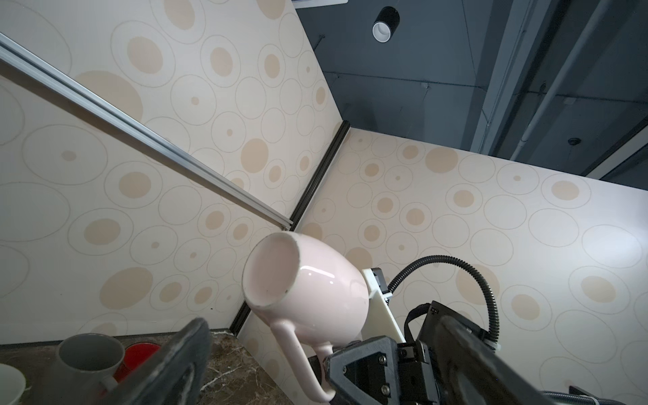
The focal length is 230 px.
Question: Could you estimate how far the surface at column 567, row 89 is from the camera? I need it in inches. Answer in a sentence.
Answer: Along the camera's viewing axis, the surface at column 567, row 89 is 89.2 in out.

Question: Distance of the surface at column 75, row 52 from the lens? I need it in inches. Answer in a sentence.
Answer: The estimated depth of the surface at column 75, row 52 from the camera is 14.7 in.

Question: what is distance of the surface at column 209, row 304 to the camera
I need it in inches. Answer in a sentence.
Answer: Looking through the camera, the surface at column 209, row 304 is about 30.3 in away.

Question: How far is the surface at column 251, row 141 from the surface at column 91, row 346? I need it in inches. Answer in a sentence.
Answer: The real-world distance between the surface at column 251, row 141 and the surface at column 91, row 346 is approximately 20.9 in.

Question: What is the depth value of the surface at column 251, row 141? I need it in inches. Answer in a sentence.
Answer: In this image, the depth of the surface at column 251, row 141 is roughly 27.2 in.

